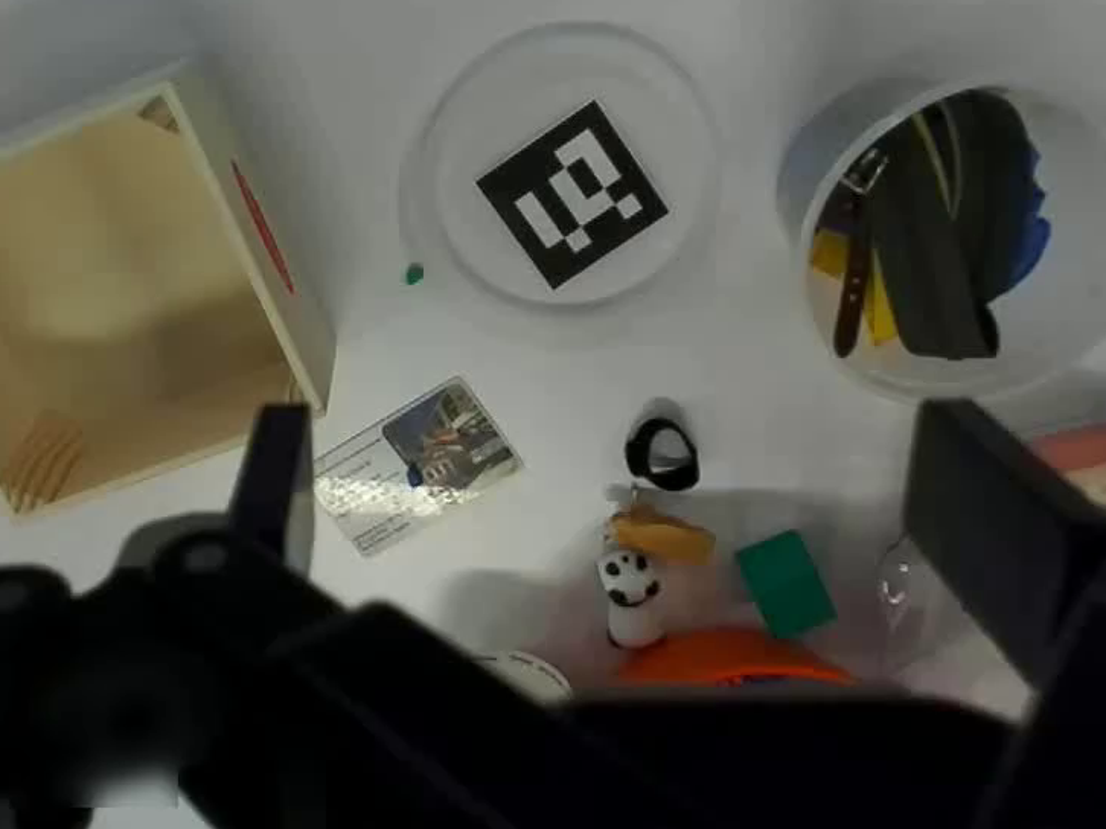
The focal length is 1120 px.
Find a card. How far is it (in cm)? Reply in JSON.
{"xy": [430, 457], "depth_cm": 48.6}
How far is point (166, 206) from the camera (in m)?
0.442
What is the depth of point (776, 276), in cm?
45.0
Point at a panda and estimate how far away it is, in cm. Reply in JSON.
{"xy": [632, 587], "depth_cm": 48.6}
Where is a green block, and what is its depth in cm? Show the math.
Pixel: (774, 564)
Opposite edges: (765, 541), (806, 631)
Apparent size = sqrt((806 - 765)^2 + (631 - 541)^2) = 99 px
Actual size: about 4.2 cm
Depth = focal length * actual size / apparent size = 1120 * 4.2 / 99 = 47.5 cm
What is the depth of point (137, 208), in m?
0.442
